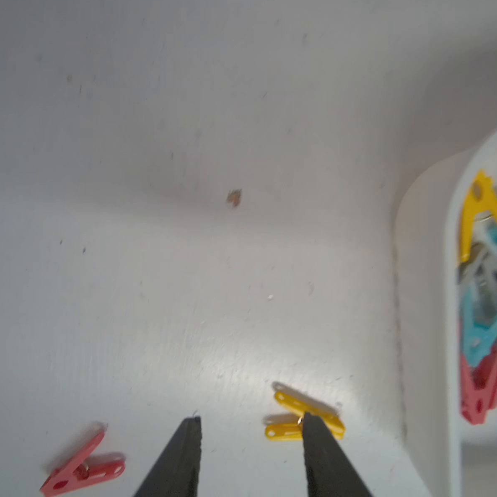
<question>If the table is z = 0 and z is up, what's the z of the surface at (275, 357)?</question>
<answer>It's 0.0cm up.</answer>
